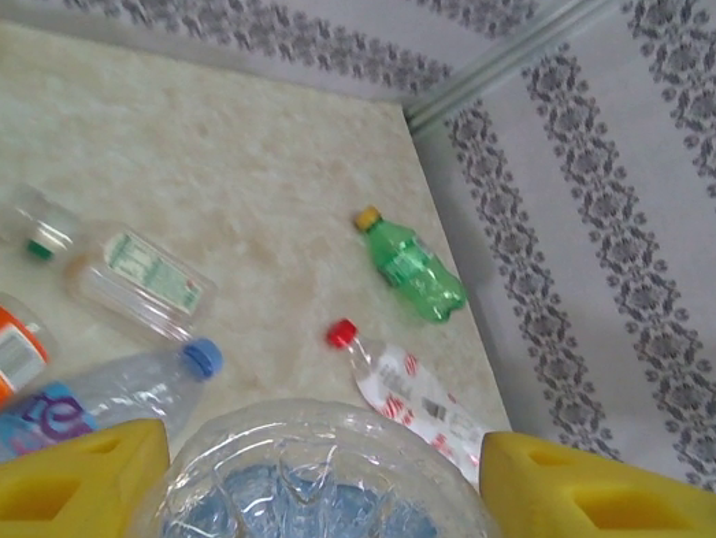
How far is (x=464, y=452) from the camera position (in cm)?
58.6

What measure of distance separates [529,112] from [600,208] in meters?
0.16

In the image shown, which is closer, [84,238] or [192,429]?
[84,238]

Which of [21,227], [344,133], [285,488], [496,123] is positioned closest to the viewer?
[285,488]

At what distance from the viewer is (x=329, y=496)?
0.09 meters

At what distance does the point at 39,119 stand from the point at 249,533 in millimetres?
453

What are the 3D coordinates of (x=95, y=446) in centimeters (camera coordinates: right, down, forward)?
(-4.0, 2.7, 7.9)

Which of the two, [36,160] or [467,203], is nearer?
[36,160]

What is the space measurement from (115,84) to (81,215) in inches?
5.70

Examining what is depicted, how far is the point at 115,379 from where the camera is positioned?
35.8cm

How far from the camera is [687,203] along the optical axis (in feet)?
2.04

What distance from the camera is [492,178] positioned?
2.560 ft

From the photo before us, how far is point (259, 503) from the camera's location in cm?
8.4

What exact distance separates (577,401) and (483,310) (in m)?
0.17

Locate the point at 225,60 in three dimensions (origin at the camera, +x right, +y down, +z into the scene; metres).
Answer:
(-0.146, -0.229, 0.579)

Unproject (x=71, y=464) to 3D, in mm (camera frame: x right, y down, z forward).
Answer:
(-40, 27, 73)

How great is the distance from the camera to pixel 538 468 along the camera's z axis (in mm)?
78

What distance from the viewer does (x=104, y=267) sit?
1.204 ft

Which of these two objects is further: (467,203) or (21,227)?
(467,203)

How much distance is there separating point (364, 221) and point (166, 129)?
0.816ft

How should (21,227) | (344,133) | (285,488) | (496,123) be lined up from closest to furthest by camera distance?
(285,488)
(21,227)
(344,133)
(496,123)

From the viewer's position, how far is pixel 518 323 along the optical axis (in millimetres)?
770

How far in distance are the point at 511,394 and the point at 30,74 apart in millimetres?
689
